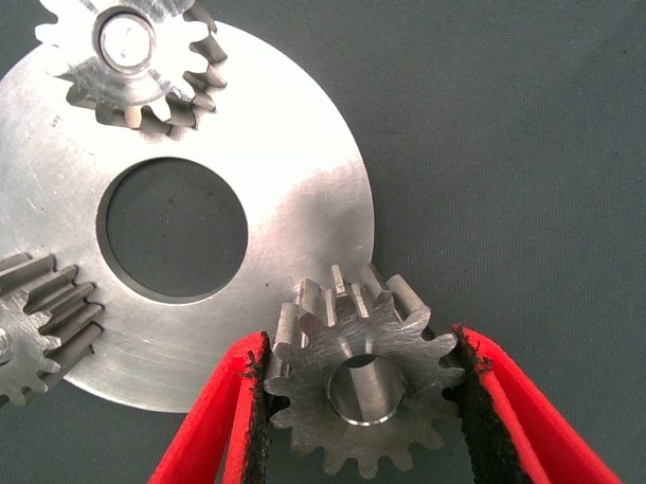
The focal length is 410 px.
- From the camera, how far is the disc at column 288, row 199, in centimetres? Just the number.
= 13.5
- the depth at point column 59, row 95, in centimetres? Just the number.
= 12.5
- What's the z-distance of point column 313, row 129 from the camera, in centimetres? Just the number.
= 13.1
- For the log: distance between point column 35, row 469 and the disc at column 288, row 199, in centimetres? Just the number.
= 15.0
